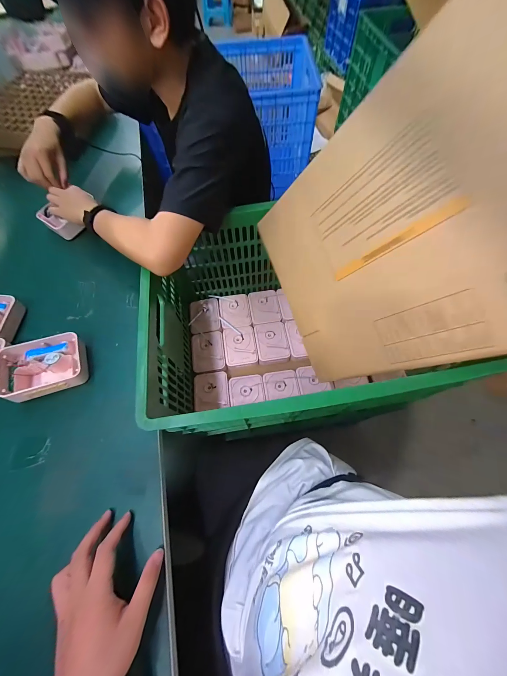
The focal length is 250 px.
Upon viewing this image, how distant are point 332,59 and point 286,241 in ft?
7.063

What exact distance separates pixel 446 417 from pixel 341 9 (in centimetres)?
245.3

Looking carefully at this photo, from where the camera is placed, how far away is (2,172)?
0.799 meters

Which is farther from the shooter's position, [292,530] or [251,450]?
[251,450]

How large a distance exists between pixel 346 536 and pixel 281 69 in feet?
5.225

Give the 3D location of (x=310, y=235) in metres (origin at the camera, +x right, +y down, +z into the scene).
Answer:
(0.116, -0.206, 0.501)

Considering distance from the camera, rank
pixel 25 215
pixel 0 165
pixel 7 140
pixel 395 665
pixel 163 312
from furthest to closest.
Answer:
pixel 0 165 > pixel 7 140 > pixel 25 215 > pixel 163 312 > pixel 395 665

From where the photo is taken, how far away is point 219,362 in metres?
0.739

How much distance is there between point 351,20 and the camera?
1.489 meters

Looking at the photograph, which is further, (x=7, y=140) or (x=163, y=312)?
(x=7, y=140)

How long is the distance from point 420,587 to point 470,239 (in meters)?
0.418

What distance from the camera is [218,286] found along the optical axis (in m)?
0.798

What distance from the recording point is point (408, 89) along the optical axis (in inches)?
13.60

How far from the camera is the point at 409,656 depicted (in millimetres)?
162

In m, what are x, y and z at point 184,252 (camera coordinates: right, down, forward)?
(-0.140, -0.174, 0.507)

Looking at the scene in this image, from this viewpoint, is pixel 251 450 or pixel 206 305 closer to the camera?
pixel 251 450

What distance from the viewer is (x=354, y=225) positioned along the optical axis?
1.428ft

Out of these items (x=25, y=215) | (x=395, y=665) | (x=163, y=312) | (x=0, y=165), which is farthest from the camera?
(x=0, y=165)

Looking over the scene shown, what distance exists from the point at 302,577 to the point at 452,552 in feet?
0.547

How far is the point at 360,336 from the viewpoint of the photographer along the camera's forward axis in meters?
0.481

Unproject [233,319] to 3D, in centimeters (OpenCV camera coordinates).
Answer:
(-6.5, -5.9, 80.3)

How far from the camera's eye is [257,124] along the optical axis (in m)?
0.551

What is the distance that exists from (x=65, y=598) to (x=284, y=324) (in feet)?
2.262
